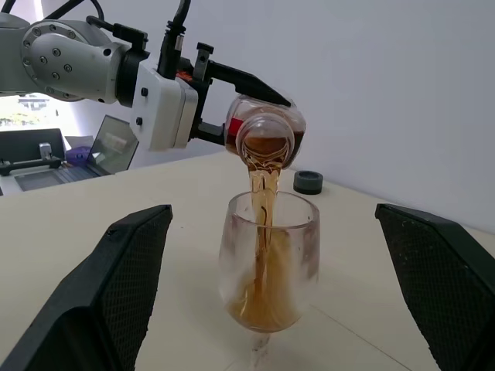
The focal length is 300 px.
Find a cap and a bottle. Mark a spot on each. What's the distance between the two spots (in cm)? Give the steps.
Cap: pixel (308, 182), depth ~ 66.2 cm
Bottle: pixel (261, 124), depth ~ 20.5 cm
Offset in the image plane ~ 13.6 cm
Depth offset = 66.2 - 20.5 = 45.7 cm
Distance = sqrt(offset in the image plane**2 + depth offset**2) = sqrt(13.6**2 + 45.7**2) = 47.7 cm
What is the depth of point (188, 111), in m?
0.198
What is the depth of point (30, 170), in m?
0.929
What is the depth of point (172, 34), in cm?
18.7
